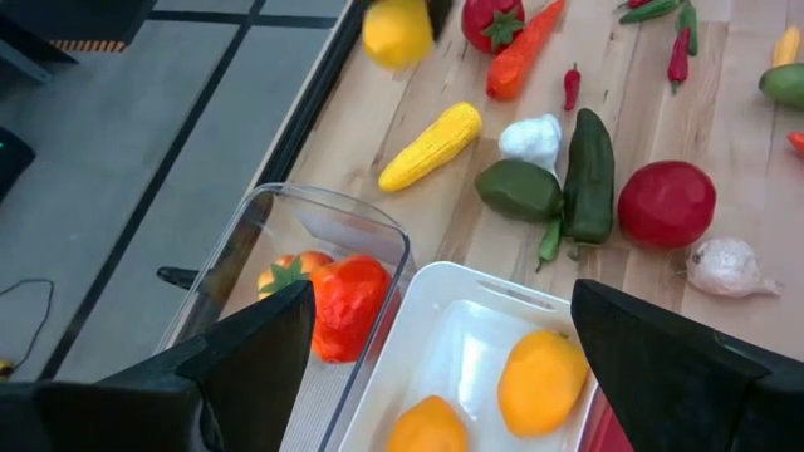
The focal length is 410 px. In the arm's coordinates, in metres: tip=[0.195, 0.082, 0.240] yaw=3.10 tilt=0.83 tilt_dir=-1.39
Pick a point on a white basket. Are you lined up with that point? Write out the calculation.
White basket: at (442, 328)
Going straight down, the gripper lands at: (493, 385)
Error right in the image ~ -0.038 m
Error up in the image ~ 0.046 m
Image right, in the arm's axes = (cos(yaw), sin(yaw)) = (cos(3.10), sin(3.10)) = (-0.999, 0.042)
Image up, in the arm's axes = (-sin(yaw), cos(yaw)) = (-0.042, -0.999)
Move = error right * image right + error up * image up = -0.038 * (-0.999, 0.042) + 0.046 * (-0.042, -0.999) = (0.036, -0.048) m
New position = tip + move = (0.195, 0.082) + (0.036, -0.048) = (0.231, 0.034) m
Length of the move = sqrt(0.036**2 + (-0.048)**2) = 0.060 m
Lined up (within 0.02 m)? 0.060 >= 0.02, so no
